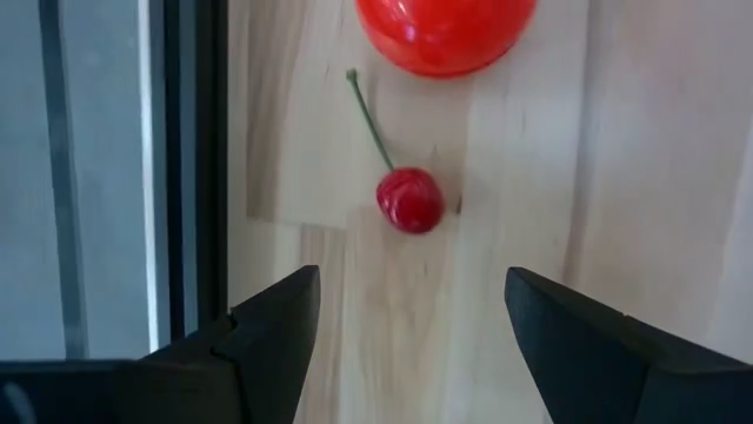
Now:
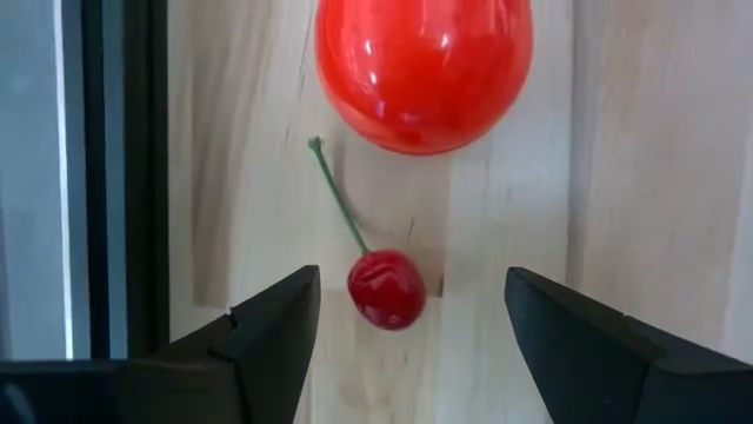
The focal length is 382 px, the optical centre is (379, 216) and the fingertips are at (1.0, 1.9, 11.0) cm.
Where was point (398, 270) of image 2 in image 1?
[421, 183]
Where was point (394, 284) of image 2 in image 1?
[416, 194]
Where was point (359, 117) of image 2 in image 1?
[390, 43]
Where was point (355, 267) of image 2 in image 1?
[383, 181]
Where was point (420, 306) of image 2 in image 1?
[439, 215]
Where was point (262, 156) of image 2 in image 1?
[306, 88]
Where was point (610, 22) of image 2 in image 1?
out of view
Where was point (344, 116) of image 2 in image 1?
[377, 45]
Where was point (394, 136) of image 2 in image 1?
[420, 59]
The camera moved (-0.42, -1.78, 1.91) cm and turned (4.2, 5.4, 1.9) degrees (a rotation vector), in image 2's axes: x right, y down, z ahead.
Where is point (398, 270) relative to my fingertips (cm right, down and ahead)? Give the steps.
Same point in image 1: (421, 183)
Lens distortion: small
Without the rotation = (421, 183) rotated by (-4.2, -5.4, -1.9) degrees = (384, 210)
Shift in y = 210 - 270 = -60 px
Pixels from centre = 210 - 216 = -6 px
Depth = (focal length * move down - pixels from centre * move ahead) / shift = (382 * (-1.78) - (-6) * 1.91) / (-60) = (-679.96 - (-11.46)) / (-60) = -668.5 / (-60) = 11.1 cm
Right of the camera = (x - centre x) * depth / focal length = (398 - 379) * 11.1 / 382 = 0.6 cm
Down from the camera = (y - centre y) * depth / focal length = (270 - 216) * 11.1 / 382 = 1.6 cm
From the fingertips = (right, down, depth) - fingertips = (0.6, 1.6, 11.1) - (1.0, 1.9, 11.0) = (-0.4, -0.3, 0.1) cm
If I closed now, would that point be between the fingertips? yes
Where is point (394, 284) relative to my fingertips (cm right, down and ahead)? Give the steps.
Same point in image 1: (416, 194)
Lens distortion: small
Without the rotation = (416, 194) rotated by (-4.2, -5.4, -1.9) degrees = (380, 221)
Shift in y = 221 - 284 = -63 px
Pixels from centre = 221 - 216 = 5 px
Depth = (focal length * move down - pixels from centre * move ahead) / shift = (382 * (-1.78) - 5 * 1.91) / (-63) = (-679.96 - 9.55) / (-63) = -689.51 / (-63) = 10.9 cm
Right of the camera = (x - centre x) * depth / focal length = (394 - 379) * 10.9 / 382 = 0.4 cm
Down from the camera = (y - centre y) * depth / focal length = (284 - 216) * 10.9 / 382 = 1.9 cm
From the fingertips = (right, down, depth) - fingertips = (0.4, 1.9, 10.9) - (1.0, 1.9, 11.0) = (-0.6, 0.0, -0.1) cm
If I closed now, would that point be between the fingertips? yes
